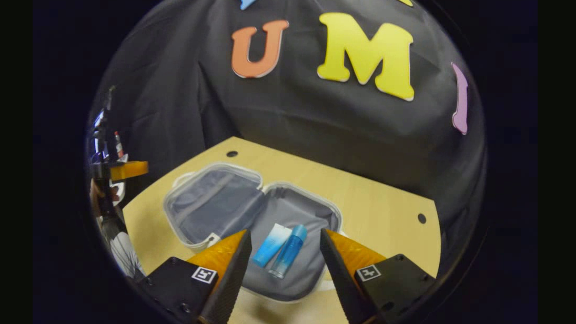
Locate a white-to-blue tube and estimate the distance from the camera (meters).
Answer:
(271, 244), 0.305 meters

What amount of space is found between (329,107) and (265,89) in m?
0.23

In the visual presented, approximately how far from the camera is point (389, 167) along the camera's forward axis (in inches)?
22.06

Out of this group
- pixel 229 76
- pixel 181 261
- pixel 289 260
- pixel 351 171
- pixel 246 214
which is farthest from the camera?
pixel 351 171

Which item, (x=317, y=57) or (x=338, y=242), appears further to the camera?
(x=317, y=57)

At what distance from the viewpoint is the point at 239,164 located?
1.912 ft

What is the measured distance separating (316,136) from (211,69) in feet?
1.70

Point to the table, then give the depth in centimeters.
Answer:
(385, 209), 46.2 centimeters

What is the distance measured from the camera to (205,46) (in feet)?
1.43

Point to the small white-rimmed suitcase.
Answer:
(222, 214)

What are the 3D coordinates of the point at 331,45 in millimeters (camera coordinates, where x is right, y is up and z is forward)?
(135, 403, 373)

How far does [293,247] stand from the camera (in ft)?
0.95

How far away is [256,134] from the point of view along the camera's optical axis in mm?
634

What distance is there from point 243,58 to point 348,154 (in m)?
0.56

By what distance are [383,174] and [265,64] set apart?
63.7 cm

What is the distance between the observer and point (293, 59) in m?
0.43

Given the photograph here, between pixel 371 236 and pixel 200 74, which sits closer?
pixel 371 236

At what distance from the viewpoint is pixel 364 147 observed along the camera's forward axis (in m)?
0.57

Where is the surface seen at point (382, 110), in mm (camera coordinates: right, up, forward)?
(318, 194, 469)

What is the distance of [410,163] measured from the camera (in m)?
0.50
